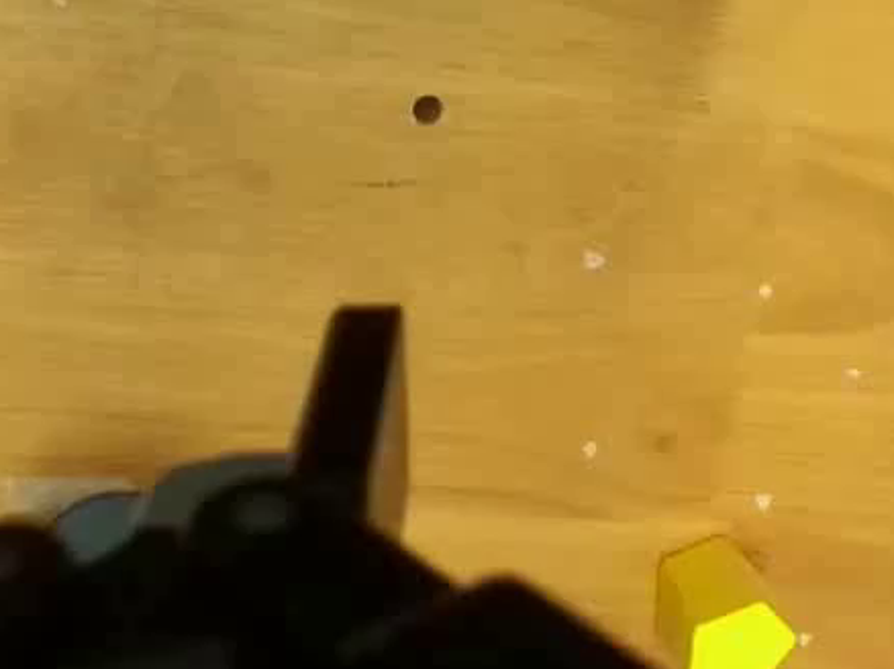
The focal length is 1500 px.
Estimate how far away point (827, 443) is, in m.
0.542
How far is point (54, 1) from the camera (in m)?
0.421
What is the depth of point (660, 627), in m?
0.557
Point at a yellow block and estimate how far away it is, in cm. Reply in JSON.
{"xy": [723, 631], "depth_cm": 53.8}
